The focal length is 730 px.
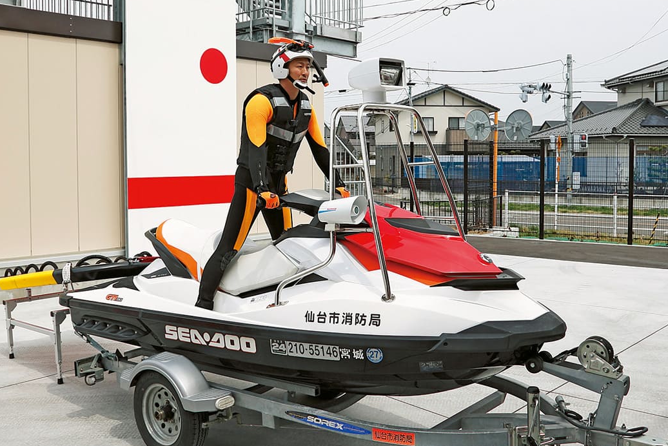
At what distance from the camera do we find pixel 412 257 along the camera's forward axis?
12.6 ft

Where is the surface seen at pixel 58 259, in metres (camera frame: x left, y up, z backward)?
(3.50, -0.47, -9.38)

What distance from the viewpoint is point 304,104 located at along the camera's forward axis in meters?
4.77

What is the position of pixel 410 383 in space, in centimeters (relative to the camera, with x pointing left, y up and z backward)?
(-39, -82, -375)

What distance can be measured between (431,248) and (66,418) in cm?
291

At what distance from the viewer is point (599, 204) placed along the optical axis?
17.7 meters

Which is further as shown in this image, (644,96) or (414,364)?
(644,96)

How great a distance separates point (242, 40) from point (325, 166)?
24.5ft

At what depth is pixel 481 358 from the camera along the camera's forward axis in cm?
355

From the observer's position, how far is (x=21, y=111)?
9056 mm

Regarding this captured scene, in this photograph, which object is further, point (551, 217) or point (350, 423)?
point (551, 217)

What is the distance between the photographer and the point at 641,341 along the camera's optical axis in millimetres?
7086

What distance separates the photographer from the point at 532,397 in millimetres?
3346

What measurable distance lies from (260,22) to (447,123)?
5527 cm

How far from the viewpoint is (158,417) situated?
446cm

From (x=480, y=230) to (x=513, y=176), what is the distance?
7.53 m

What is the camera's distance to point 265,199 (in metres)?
4.24

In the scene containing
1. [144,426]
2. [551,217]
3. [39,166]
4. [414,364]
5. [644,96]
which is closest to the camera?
[414,364]

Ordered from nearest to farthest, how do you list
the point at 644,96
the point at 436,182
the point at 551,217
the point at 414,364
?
the point at 414,364 → the point at 551,217 → the point at 436,182 → the point at 644,96

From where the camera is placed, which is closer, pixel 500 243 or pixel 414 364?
pixel 414 364

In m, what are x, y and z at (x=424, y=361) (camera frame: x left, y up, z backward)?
(-0.45, -0.68, -3.61)

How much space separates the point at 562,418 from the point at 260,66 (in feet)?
30.1

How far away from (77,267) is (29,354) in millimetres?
1460
